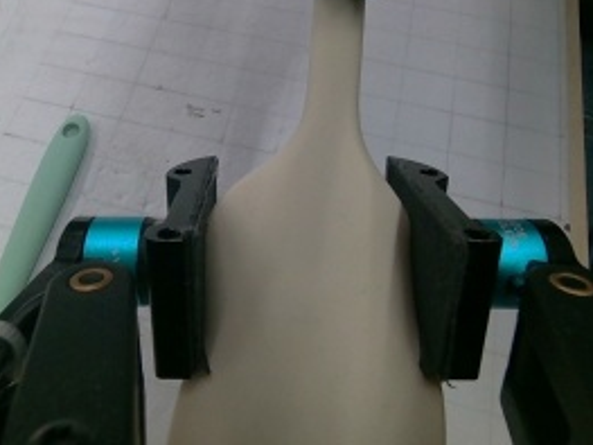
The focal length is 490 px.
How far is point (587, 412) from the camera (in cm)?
5.1
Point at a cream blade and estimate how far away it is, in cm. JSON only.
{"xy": [307, 276], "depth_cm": 7.7}
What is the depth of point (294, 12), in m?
0.241
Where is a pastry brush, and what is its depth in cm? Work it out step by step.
Location: (34, 231)
Edges: (18, 216), (51, 231)
Span in pixels = √((51 - 18)² + (231 - 216)²) = 36 px
Physical span ≈ 1.4 cm
Distance = focal length · physical span / span in pixels = 490 · 1.4 / 36 = 19.1 cm
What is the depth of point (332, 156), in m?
0.085
